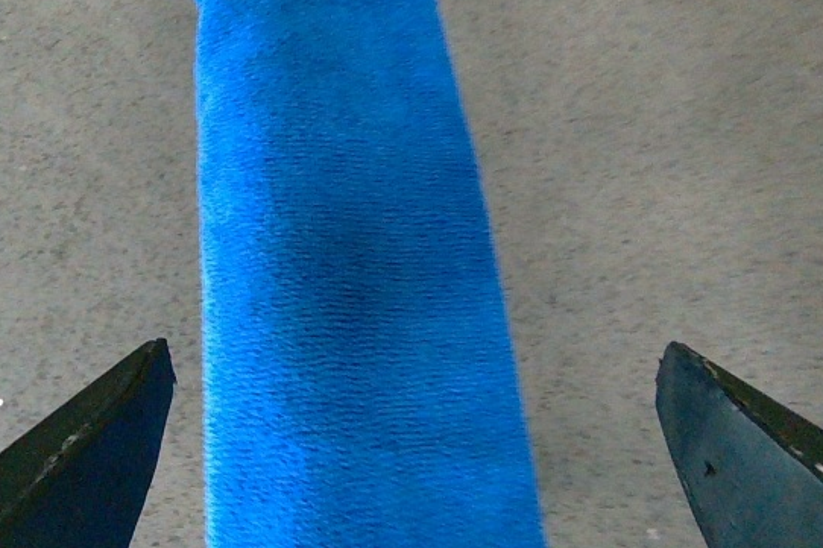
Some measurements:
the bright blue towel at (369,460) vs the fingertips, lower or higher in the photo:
lower
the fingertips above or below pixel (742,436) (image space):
above
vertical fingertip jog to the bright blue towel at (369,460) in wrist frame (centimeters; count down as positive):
6.9
